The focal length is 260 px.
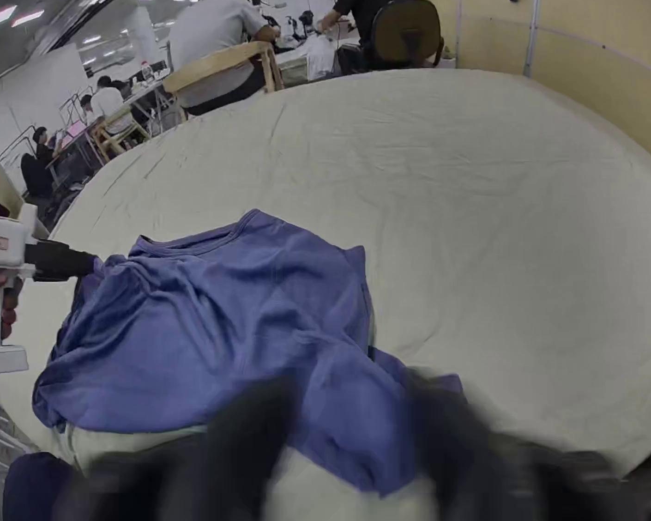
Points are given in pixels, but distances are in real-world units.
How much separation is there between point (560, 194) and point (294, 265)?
0.375 m

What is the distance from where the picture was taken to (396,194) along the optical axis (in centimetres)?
32.2

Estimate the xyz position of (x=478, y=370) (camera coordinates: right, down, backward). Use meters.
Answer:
(0.120, 0.089, -0.173)

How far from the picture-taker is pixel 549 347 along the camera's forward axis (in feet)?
0.532

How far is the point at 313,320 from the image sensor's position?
22.3 centimetres

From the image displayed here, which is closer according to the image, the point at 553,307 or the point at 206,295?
the point at 553,307

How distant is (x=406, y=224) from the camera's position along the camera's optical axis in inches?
11.24

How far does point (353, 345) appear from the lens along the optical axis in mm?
207

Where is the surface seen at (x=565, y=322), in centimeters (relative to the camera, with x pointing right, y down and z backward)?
(22.1, 6.0, -16.8)

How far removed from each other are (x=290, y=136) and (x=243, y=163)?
115 millimetres

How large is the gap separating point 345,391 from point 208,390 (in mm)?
126

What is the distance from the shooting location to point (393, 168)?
36.1 cm

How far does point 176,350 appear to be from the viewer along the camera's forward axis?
0.238 meters

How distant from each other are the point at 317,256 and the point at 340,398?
0.140 meters

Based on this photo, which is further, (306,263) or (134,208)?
(134,208)

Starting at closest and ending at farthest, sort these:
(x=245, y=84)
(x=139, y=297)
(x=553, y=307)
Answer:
(x=553, y=307)
(x=139, y=297)
(x=245, y=84)

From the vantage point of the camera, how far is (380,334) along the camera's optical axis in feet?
0.704

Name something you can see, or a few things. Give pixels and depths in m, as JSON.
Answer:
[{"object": "shirt", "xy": [210, 324], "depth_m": 0.240}, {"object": "table", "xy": [488, 213], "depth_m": 0.269}]
